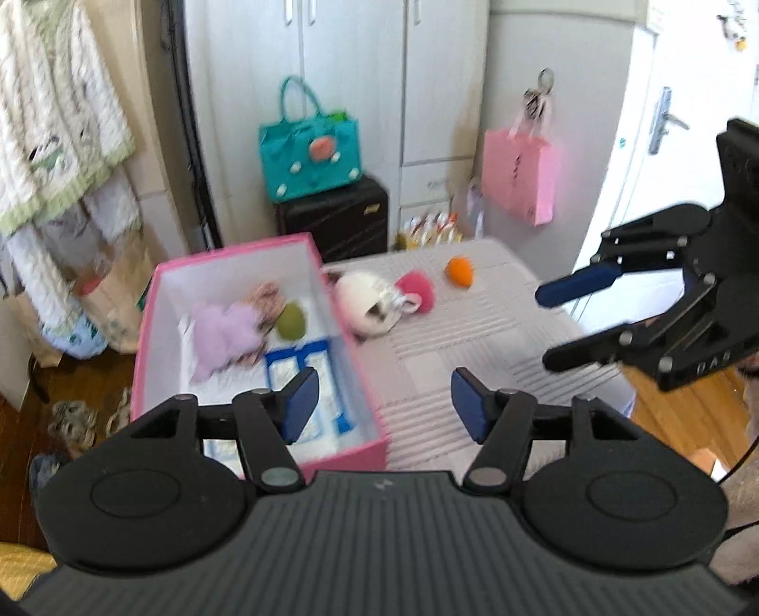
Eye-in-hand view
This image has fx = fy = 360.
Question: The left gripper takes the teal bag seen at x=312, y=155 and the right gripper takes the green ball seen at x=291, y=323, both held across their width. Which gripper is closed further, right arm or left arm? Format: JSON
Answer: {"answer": "right arm"}

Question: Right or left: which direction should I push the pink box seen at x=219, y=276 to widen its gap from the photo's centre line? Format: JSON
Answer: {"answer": "left"}

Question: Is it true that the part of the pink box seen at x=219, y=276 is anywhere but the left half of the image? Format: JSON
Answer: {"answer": "no"}

